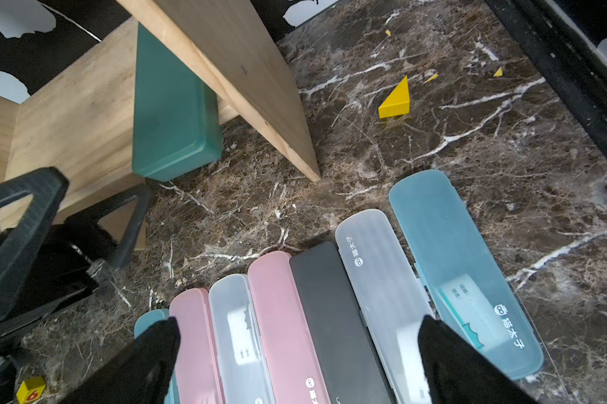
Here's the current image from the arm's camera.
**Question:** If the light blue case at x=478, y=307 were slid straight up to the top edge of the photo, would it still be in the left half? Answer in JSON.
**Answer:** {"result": "no"}

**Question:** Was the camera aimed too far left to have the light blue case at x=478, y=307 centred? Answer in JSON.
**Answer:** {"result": "yes"}

